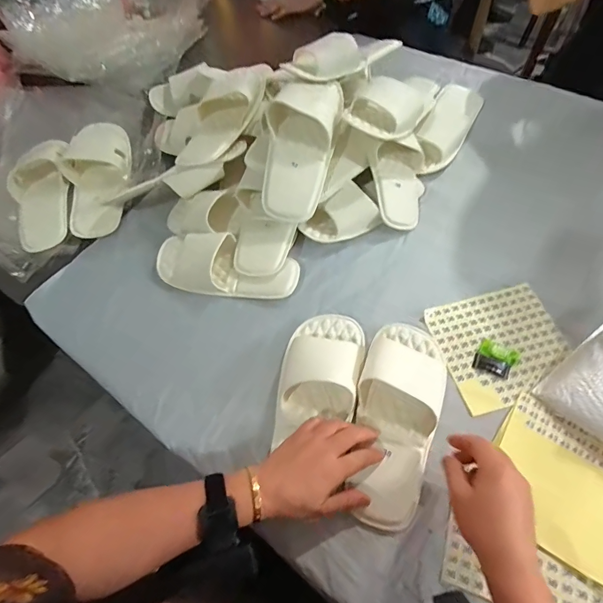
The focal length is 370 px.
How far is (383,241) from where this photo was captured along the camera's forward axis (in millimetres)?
631

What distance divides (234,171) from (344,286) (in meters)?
0.298

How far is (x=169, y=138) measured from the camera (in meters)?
0.758

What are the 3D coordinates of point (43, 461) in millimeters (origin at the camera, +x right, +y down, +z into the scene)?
(-797, 496, 1126)

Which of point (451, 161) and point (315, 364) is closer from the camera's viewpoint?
point (315, 364)

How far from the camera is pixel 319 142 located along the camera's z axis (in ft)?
2.003

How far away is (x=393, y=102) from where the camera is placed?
0.607m

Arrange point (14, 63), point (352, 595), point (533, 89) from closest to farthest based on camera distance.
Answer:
point (352, 595)
point (533, 89)
point (14, 63)

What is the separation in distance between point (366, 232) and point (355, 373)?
0.863ft

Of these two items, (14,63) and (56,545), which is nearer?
(56,545)

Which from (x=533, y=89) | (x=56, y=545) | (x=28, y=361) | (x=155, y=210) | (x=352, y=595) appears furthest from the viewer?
(x=28, y=361)

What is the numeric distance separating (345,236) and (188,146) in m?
0.334

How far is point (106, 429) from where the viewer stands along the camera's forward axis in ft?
3.759

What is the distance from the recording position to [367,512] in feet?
1.383

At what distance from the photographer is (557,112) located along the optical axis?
760 mm

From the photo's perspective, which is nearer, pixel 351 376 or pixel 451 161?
pixel 351 376

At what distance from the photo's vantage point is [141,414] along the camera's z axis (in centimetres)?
50.8

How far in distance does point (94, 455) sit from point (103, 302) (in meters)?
0.766

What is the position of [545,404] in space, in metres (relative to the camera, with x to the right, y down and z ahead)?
(0.309, 0.131, 0.485)

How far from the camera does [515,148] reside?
2.359 ft

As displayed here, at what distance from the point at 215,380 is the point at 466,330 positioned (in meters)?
0.364

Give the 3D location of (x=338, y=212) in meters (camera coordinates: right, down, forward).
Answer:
(0.059, -0.144, 0.615)

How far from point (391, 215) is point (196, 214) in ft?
1.053
